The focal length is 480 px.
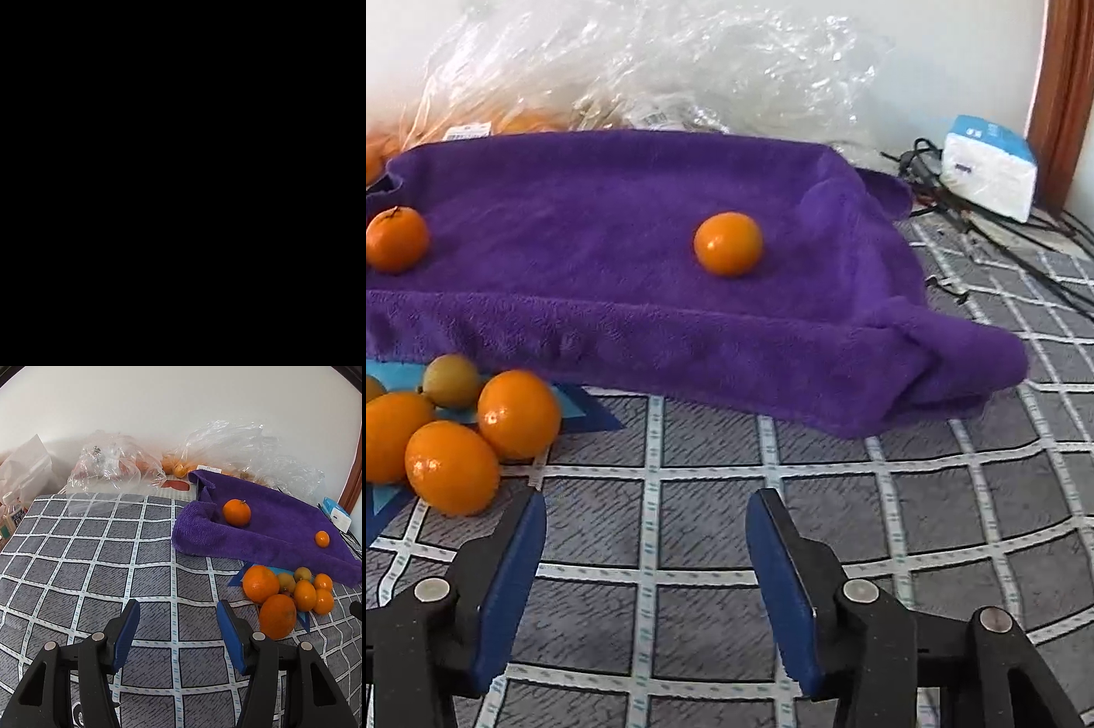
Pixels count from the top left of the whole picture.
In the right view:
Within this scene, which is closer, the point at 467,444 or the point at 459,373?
the point at 467,444

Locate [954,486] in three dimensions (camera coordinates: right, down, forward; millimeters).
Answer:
(88, 46, 167)

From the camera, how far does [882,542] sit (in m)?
0.151

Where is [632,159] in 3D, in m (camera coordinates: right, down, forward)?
(-0.065, -0.147, 0.315)

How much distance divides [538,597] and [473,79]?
1.457ft

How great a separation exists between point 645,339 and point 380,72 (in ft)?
1.636

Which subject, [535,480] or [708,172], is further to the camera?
[708,172]

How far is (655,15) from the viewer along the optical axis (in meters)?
0.350

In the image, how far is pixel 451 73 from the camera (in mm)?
336

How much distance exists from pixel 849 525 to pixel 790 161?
0.250 metres

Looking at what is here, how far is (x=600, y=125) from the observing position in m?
0.335

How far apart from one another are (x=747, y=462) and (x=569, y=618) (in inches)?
3.23

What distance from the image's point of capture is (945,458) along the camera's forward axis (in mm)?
176

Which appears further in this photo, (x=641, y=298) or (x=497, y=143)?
(x=497, y=143)

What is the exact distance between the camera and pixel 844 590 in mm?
79

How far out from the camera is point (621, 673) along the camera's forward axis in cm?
11.3

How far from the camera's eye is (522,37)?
33.4 cm
